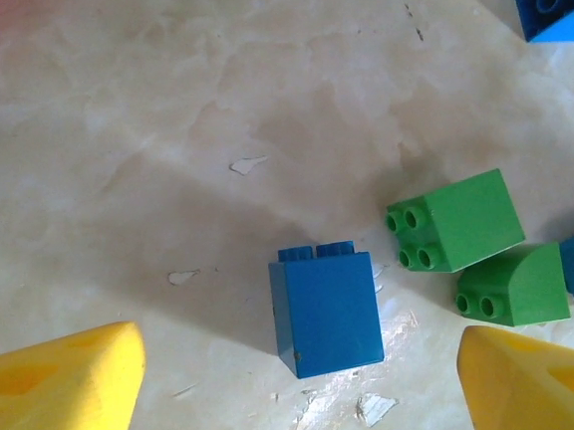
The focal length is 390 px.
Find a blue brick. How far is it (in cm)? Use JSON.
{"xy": [327, 308], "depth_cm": 13.2}
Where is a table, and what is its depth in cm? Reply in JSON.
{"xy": [235, 108], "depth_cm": 16.9}
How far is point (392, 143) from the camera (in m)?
0.185
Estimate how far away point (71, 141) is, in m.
0.150
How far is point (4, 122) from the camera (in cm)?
14.6
